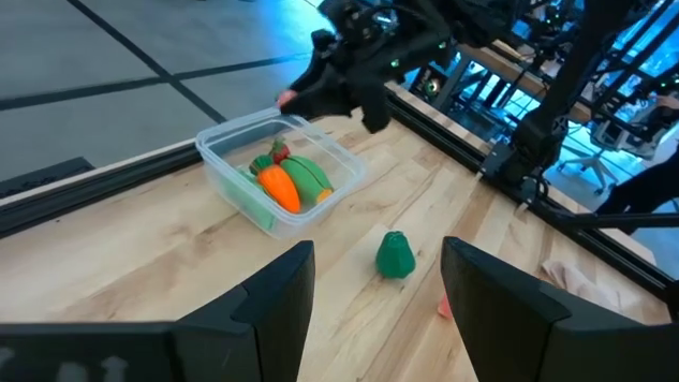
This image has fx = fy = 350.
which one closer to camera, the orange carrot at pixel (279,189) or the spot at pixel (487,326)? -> spot at pixel (487,326)
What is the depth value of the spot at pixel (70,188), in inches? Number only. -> 14.1
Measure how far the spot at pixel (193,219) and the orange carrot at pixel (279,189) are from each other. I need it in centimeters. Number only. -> 10.6
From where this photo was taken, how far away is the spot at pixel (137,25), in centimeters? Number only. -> 243.2
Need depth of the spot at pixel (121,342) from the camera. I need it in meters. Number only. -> 0.035
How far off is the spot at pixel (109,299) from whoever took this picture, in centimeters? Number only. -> 30.7
